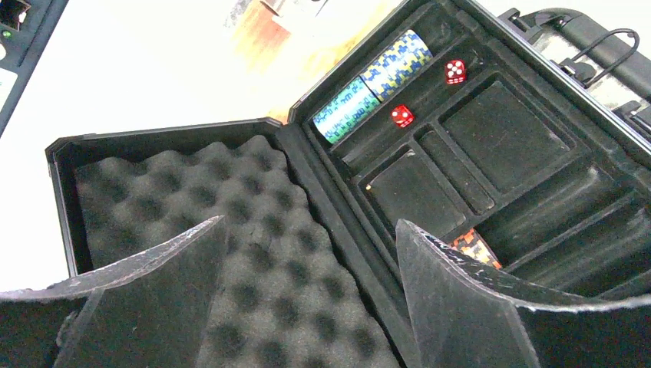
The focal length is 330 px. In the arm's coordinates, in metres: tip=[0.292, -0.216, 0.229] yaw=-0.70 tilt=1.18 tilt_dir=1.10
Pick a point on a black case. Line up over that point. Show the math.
Black case: at (507, 164)
Where the gripper would land: (416, 247)
Offset right in the picture ≈ 0.086 m
Offset up in the picture ≈ 0.073 m
Picture right, in the arm's axes = (cos(yaw), sin(yaw)) = (cos(-0.70), sin(-0.70)) = (0.765, -0.644)
Picture up, in the arm's axes = (-sin(yaw), cos(yaw)) = (0.644, 0.765)
Move = offset right × picture right + offset up × picture up = 0.086 × (0.765, -0.644) + 0.073 × (0.644, 0.765) = (0.113, 0.000) m
New position = tip + move = (0.292, -0.216) + (0.113, 0.000) = (0.405, -0.216) m
Distance to move = √(0.113² + 0.000²) = 0.113 m
Already lined up (within 0.02 m)? 0.113 ≥ 0.02, so no
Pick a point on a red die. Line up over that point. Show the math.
Red die: at (455, 67)
Where the gripper would land: (416, 247)
Offset right in the picture ≈ 0.052 m
Offset up in the picture ≈ 0.169 m
Picture right, in the arm's axes = (cos(yaw), sin(yaw)) = (cos(-0.70), sin(-0.70)) = (0.765, -0.644)
Picture up, in the arm's axes = (-sin(yaw), cos(yaw)) = (0.644, 0.765)
Move = offset right × picture right + offset up × picture up = 0.052 × (0.765, -0.644) + 0.169 × (0.644, 0.765) = (0.149, 0.096) m
New position = tip + move = (0.292, -0.216) + (0.149, 0.096) = (0.441, -0.120) m
Distance to move = √(0.149² + 0.096²) = 0.177 m
Already lined up (within 0.02 m)? 0.177 ≥ 0.02, so no
